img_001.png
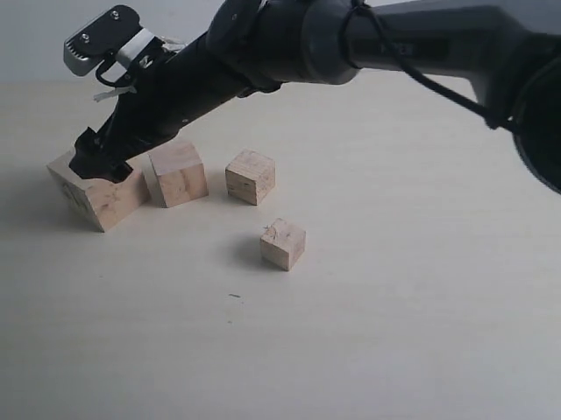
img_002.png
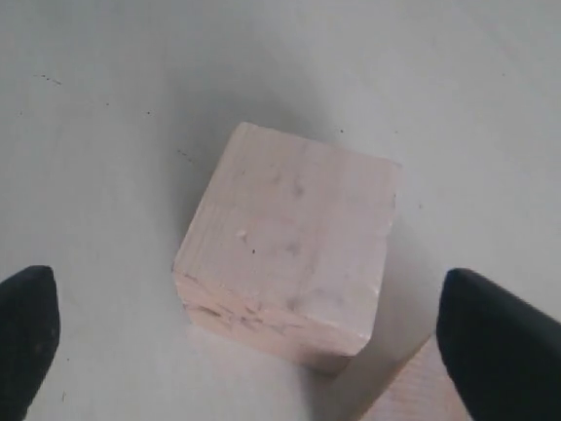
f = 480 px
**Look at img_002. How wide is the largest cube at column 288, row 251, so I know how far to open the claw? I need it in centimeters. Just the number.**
7.4

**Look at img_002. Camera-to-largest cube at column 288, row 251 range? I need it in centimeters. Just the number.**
17.9

